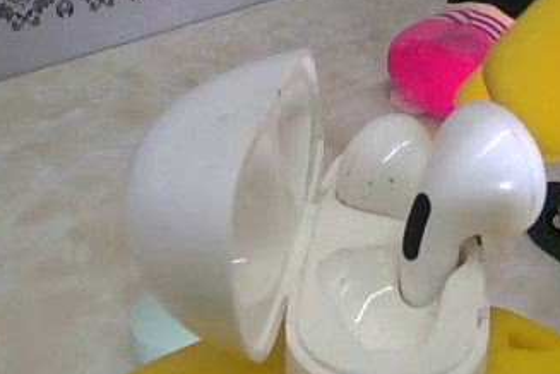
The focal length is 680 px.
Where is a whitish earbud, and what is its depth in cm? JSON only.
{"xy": [384, 158], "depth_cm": 8.7}
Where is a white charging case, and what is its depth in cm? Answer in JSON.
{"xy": [247, 244], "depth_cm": 6.8}
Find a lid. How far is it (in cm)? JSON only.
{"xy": [225, 168], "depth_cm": 6.8}
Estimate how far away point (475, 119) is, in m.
0.077
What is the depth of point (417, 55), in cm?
48.3
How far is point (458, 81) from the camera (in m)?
0.471
